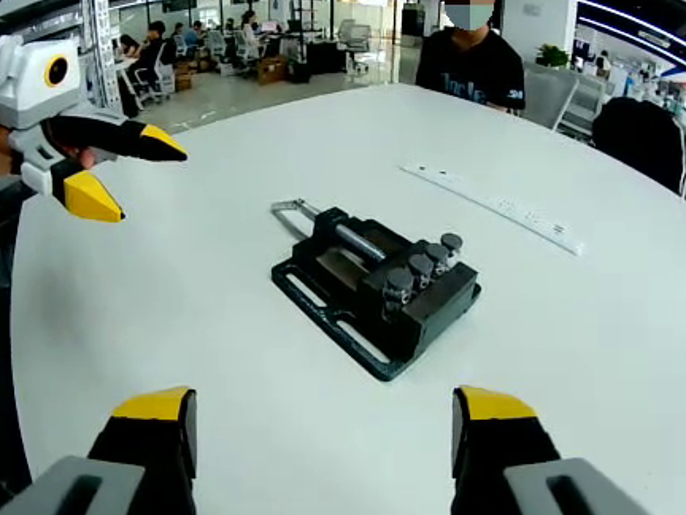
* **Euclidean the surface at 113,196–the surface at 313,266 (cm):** 37
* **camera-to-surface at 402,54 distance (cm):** 481
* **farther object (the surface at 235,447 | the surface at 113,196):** surface at 113,196
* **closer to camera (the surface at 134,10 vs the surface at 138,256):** surface at 138,256
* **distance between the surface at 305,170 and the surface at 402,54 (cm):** 550
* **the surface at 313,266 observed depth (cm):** 30
